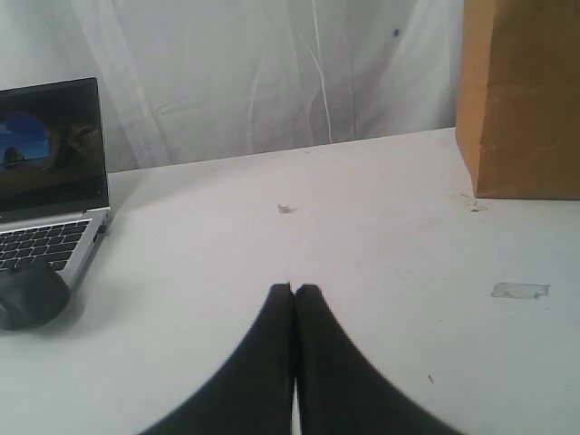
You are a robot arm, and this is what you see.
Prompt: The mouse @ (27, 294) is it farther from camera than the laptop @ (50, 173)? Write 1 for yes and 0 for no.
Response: 0

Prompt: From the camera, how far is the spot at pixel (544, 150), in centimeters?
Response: 50 centimeters.

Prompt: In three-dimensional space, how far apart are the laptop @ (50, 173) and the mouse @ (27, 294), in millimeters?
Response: 246 millimeters.

